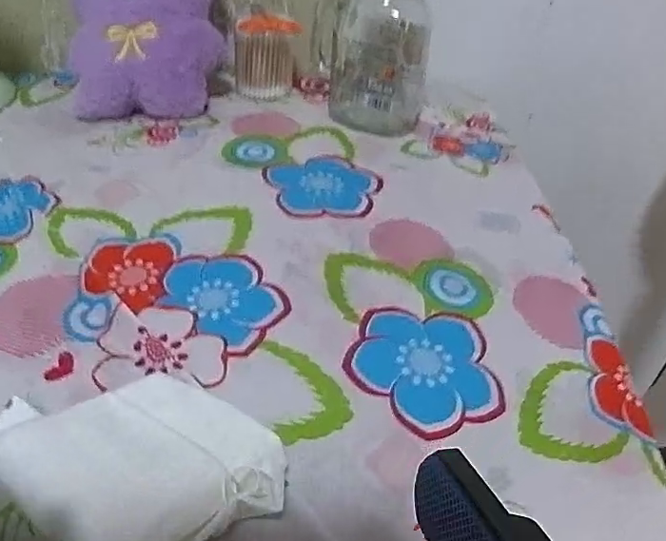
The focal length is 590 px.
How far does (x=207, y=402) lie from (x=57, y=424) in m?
0.06

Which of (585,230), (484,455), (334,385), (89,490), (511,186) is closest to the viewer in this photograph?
(89,490)

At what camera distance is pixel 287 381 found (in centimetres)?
26.5

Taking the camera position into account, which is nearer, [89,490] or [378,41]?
[89,490]

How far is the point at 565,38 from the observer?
0.58 meters

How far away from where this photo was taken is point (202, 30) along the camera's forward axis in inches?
18.50

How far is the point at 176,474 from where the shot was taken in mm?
171

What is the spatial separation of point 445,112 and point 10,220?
40.5 centimetres

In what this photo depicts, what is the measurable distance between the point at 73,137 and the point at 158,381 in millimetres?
311

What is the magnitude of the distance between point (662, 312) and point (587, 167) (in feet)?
1.00

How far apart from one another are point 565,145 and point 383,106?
1.001 ft

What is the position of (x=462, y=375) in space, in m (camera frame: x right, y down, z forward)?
(0.065, 0.050, 0.282)

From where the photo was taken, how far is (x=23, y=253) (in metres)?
0.32

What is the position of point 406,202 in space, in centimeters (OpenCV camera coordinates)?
(5.2, -4.7, 40.8)

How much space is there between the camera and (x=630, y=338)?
0.85 m

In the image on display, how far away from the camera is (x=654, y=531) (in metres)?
0.22

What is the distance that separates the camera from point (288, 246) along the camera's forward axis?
349 millimetres

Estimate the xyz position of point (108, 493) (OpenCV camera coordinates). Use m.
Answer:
(-0.064, 0.067, 0.155)

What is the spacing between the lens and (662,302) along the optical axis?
80.4cm

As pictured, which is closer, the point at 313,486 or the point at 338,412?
the point at 313,486

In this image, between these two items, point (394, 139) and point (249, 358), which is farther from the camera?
point (394, 139)

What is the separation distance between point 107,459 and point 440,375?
0.17m

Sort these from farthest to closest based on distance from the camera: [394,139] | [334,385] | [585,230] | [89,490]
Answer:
[585,230], [394,139], [334,385], [89,490]
